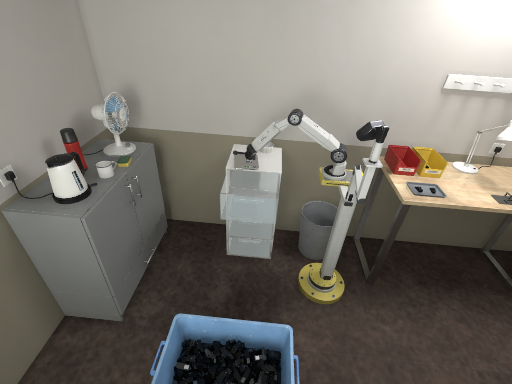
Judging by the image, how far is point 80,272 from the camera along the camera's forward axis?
1595 mm

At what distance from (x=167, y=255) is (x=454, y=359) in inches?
86.63

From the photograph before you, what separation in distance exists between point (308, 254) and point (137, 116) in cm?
181.3

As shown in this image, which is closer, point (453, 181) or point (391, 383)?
point (391, 383)

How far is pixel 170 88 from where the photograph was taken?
2.01 metres

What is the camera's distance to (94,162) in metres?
1.79

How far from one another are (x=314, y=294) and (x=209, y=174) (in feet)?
4.27

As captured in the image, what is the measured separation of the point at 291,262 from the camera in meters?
2.38

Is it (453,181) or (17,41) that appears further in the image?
(453,181)

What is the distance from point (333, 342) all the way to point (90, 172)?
1.91m

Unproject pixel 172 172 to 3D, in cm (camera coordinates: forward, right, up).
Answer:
(243.0, -73.9, 17.3)

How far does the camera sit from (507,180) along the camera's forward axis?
1.96 metres

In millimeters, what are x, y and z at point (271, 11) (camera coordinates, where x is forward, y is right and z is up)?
(1696, 96, 1115)

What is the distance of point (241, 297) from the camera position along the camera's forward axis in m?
2.07

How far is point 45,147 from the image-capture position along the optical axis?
5.236 feet

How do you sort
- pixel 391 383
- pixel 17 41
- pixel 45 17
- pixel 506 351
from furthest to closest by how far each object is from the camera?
pixel 506 351, pixel 391 383, pixel 45 17, pixel 17 41

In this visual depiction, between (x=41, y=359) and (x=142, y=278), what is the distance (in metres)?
0.72

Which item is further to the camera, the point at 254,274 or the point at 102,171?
the point at 254,274

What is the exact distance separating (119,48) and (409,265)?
2862 millimetres

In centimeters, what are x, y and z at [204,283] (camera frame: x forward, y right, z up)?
(215.5, -40.4, -71.8)

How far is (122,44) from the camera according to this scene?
1870 mm

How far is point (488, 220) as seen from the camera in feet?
8.04

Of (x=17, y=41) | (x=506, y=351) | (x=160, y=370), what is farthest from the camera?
(x=506, y=351)
